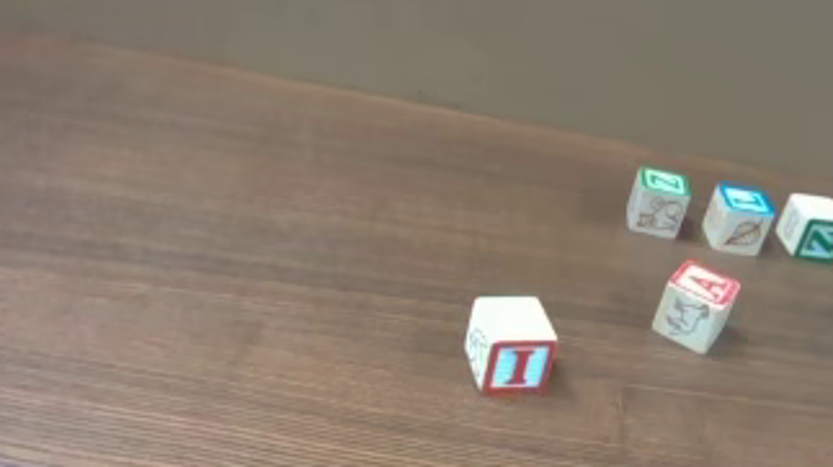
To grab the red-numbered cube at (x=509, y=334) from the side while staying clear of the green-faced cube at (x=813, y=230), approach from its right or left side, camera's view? left
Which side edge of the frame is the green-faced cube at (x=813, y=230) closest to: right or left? right
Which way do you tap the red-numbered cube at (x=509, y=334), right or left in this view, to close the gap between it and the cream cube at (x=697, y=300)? right
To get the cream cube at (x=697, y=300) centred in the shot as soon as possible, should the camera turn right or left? right
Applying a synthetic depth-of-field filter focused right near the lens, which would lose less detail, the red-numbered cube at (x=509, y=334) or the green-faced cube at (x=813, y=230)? the red-numbered cube
